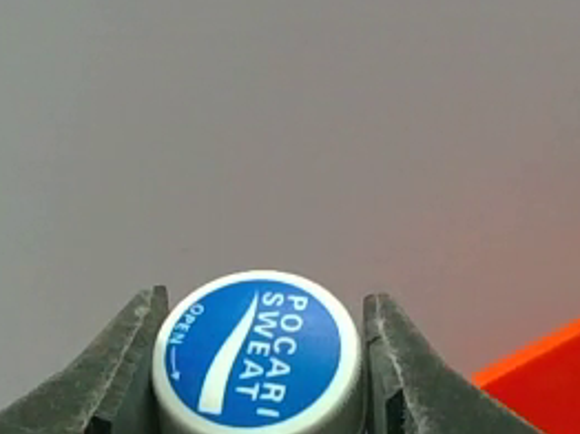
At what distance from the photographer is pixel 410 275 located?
71.6 cm

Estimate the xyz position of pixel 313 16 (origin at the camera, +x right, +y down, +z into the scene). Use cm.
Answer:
(1.7, -14.8, 63.9)

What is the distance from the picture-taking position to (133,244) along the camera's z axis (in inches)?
27.36

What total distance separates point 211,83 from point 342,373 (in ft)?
1.770

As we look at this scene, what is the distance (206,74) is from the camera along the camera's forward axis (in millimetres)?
646

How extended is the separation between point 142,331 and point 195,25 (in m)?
0.533

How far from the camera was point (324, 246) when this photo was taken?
0.717m

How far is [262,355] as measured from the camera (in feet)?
0.428

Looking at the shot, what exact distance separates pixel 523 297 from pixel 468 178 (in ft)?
0.365

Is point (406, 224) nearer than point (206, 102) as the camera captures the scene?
No

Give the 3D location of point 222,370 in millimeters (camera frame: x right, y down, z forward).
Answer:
(-10, 22, 128)

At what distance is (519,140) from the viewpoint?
2.197ft

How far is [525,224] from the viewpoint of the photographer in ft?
2.262

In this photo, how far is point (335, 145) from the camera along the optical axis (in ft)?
2.249

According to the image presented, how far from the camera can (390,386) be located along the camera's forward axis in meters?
0.108

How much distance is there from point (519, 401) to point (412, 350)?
0.550 m

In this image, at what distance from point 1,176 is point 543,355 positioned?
43.8 cm

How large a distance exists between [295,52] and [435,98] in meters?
0.113

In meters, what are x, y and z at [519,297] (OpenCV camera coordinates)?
(0.188, 0.066, 0.708)
